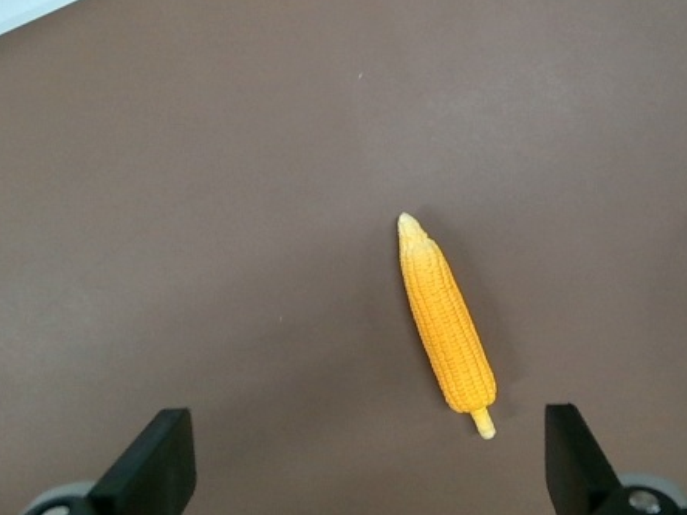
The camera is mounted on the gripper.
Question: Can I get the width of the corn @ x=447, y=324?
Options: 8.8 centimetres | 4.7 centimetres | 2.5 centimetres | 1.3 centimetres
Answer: 4.7 centimetres

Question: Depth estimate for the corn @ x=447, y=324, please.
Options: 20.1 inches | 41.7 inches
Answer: 20.1 inches

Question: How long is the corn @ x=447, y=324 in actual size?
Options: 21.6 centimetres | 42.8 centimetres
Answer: 21.6 centimetres

